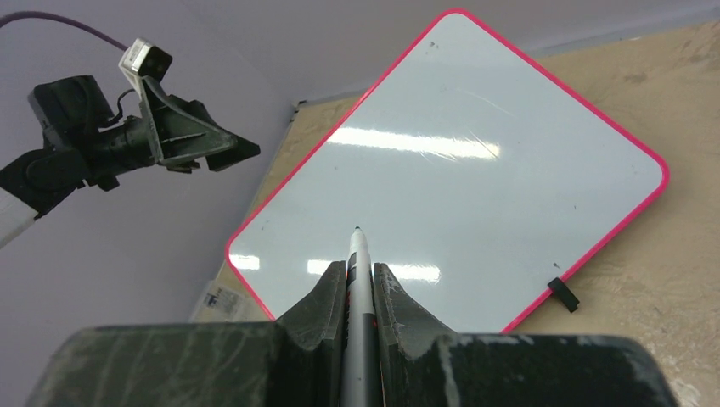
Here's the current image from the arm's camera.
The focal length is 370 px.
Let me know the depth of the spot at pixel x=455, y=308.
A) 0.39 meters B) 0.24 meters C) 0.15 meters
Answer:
A) 0.39 meters
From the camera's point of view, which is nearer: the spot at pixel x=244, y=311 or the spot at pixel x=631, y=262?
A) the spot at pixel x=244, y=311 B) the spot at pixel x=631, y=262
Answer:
B) the spot at pixel x=631, y=262
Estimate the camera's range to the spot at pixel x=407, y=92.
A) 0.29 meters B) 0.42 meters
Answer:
B) 0.42 meters
